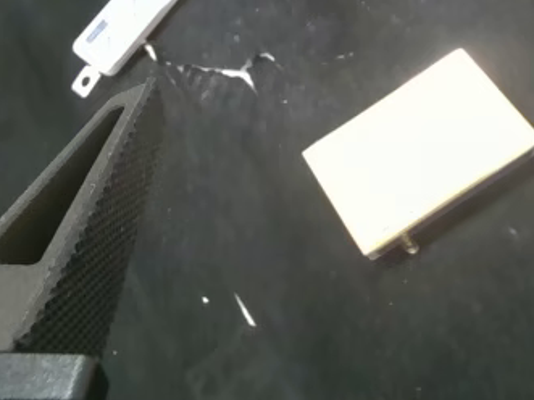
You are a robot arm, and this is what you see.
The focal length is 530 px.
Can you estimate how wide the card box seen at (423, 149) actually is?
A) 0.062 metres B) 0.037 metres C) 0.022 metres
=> A) 0.062 metres
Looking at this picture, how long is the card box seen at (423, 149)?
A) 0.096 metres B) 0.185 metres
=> A) 0.096 metres
